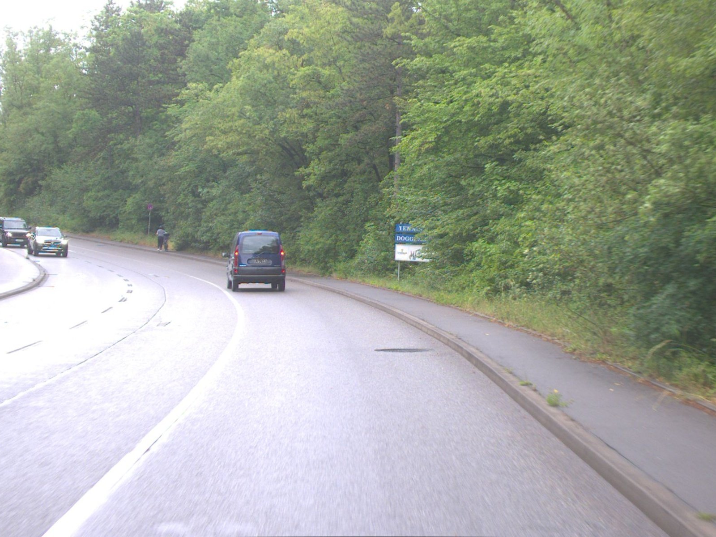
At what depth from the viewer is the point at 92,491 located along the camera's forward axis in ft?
31.2

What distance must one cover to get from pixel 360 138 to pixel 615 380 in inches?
1545

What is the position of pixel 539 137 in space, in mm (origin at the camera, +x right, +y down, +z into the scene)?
(4082, -2933, 34584)

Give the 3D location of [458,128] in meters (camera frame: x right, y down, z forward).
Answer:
(2.43, -3.34, 36.83)

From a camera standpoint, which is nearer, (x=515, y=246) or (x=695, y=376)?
(x=695, y=376)

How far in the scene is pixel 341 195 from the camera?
6220cm

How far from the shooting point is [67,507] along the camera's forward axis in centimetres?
881

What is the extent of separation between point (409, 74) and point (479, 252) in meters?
13.4

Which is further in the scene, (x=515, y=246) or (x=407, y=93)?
(x=407, y=93)

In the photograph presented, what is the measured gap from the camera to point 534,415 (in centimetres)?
1368

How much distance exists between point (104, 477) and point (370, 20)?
166ft

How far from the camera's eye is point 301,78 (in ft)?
187

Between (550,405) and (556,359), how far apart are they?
5.41 meters

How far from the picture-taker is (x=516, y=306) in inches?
1099

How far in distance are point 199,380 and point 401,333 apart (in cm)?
915

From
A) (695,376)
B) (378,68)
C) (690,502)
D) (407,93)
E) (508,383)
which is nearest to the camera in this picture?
(690,502)

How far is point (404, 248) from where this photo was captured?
51.1 m

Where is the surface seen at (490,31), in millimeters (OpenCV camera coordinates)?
(3515, -6227, 40551)

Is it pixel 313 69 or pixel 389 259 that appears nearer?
pixel 389 259

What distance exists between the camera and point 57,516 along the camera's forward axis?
8.54 meters

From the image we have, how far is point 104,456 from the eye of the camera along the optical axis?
36.3 ft

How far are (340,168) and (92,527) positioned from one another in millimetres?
50204

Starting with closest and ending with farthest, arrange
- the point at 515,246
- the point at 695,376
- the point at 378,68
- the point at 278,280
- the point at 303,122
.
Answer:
the point at 695,376 → the point at 515,246 → the point at 278,280 → the point at 378,68 → the point at 303,122
